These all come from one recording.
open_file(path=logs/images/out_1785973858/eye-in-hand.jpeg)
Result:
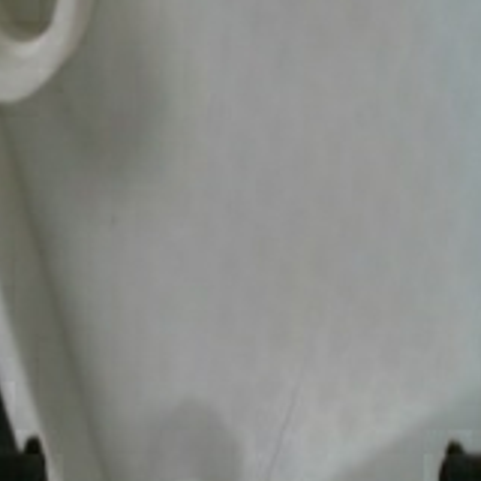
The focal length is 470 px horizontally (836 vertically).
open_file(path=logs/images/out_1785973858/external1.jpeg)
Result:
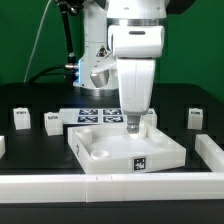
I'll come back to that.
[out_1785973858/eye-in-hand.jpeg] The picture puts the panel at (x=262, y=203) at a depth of 14 cm.
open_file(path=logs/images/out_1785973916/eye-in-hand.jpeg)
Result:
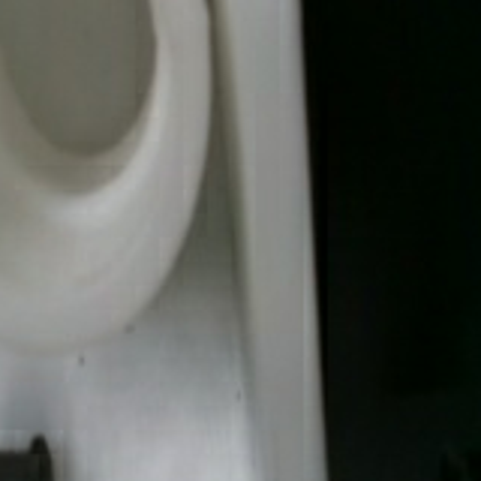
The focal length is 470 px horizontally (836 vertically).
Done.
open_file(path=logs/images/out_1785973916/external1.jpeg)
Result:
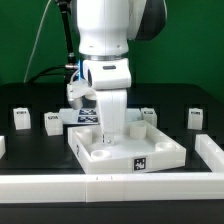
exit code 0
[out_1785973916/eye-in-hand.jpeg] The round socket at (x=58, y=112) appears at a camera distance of 7 cm.
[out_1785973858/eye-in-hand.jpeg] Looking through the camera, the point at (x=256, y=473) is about 15 cm away.
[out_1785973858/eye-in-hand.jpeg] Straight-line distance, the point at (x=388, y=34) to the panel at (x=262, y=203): 4 cm.
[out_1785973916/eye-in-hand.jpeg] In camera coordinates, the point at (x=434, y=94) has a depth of 8 cm.
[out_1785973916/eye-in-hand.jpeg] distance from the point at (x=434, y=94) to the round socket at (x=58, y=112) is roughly 6 cm
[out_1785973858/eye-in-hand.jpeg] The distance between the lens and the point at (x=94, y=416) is 14 cm.
